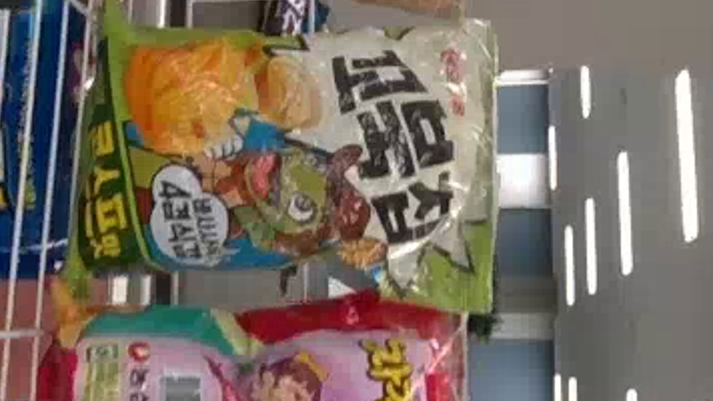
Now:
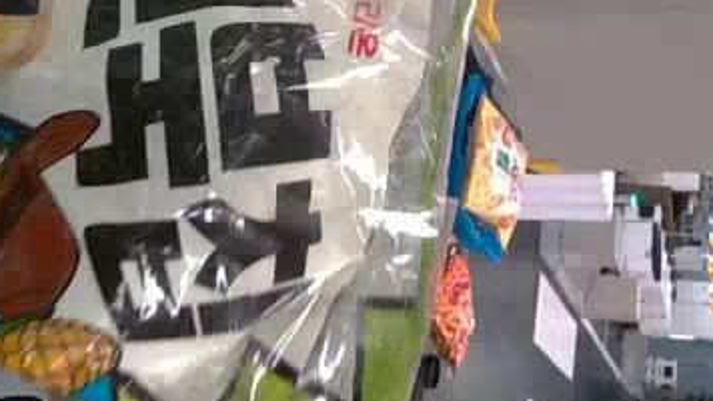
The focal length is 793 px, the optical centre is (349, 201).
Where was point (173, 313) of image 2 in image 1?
[404, 231]
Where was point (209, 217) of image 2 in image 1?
[417, 189]
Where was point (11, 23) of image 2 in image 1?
[303, 101]
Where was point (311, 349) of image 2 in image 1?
[451, 246]
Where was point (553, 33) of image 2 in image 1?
out of view
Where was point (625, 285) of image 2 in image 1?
hidden
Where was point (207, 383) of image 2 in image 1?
[416, 264]
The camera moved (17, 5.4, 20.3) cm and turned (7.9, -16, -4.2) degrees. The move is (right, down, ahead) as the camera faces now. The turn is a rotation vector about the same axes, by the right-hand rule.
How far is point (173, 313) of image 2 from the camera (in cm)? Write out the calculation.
Same point in image 1: (404, 231)
Lens distortion: small
Corrected for the turn = (404, 231) rotated by (-7.9, 16, 4.2) degrees = (633, 361)
Disparity in x = 633 − 173 = 460 px
Pixels from centre = 633 − 349 = 284 px
Depth = (focal length × move right − pixels from centre × move ahead) / disparity = (793 × 17 − 284 × 20.3) / 460 = (13481 − 5765.2) / 460 = 7715.8 / 460 = 16.8 cm
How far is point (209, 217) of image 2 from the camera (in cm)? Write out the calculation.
Same point in image 1: (417, 189)
Lens distortion: small
Corrected for the turn = (417, 189) rotated by (-7.9, 16, 4.2) degrees = (650, 316)
Disparity in x = 650 − 209 = 441 px
Pixels from centre = 650 − 349 = 301 px
Depth = (focal length × move right − pixels from centre × move ahead) / disparity = (793 × 17 − 301 × 20.3) / 441 = (13481 − 6110.3) / 441 = 7370.7 / 441 = 16.7 cm
